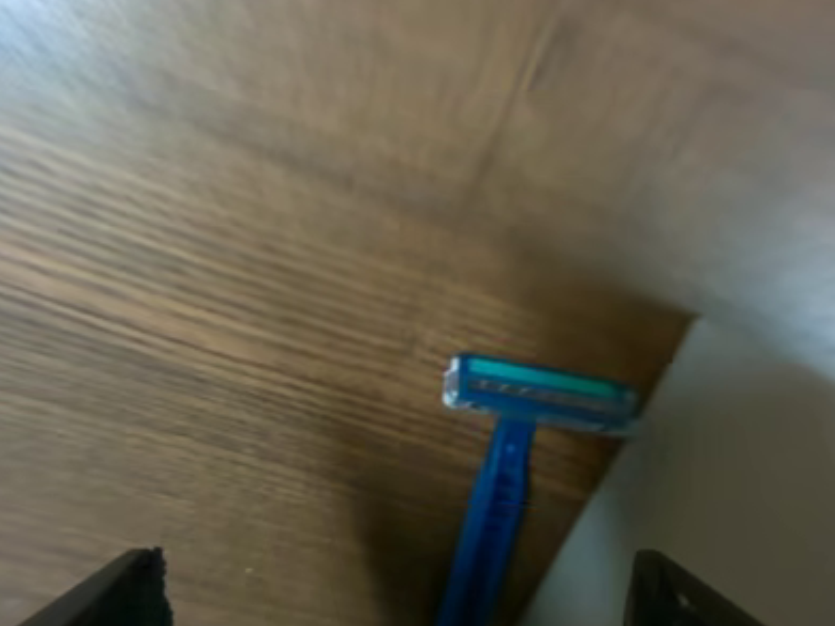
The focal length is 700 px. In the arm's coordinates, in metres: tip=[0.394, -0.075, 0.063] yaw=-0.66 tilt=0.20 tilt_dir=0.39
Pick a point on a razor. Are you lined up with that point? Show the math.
Razor: at (511, 466)
Where the gripper would land: (366, 395)
Offset right in the picture ≈ 0.037 m
Offset up in the picture ≈ -0.020 m
Picture right, in the arm's axes = (cos(yaw), sin(yaw)) = (cos(-0.66), sin(-0.66)) = (0.790, -0.613)
Picture up, in the arm's axes = (-sin(yaw), cos(yaw)) = (0.613, 0.790)
Move = offset right * picture right + offset up * picture up = 0.037 * (0.790, -0.613) + (-0.020) * (0.613, 0.790) = (0.017, -0.038) m
Goal = tip + move = (0.394, -0.075) + (0.017, -0.038) = (0.411, -0.113) m
Distance to move = sqrt(0.017^2 + (-0.038)^2) = 0.042 m
Lined up (within 0.02 m)? 0.042 >= 0.02, so no
